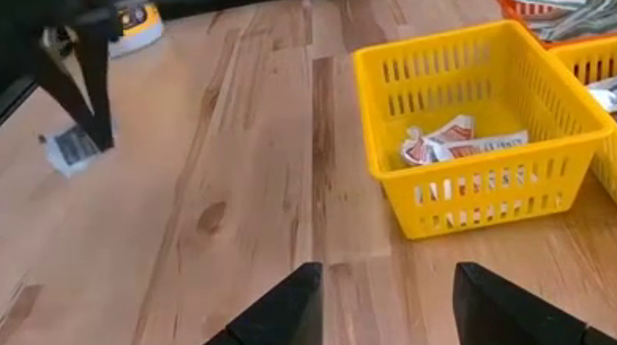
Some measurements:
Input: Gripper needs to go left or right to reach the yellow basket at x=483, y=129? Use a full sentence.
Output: Compared with the jaws, the yellow basket at x=483, y=129 is off to the right.
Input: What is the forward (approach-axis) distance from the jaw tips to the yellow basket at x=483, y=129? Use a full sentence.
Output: Depth-wise, along the approach, the yellow basket at x=483, y=129 lies in front of the fingers by 24.8 cm.
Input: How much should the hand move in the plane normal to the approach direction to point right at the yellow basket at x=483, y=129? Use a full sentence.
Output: It's 8.3 cm to the right and 2.5 cm down in the gripper's frame.
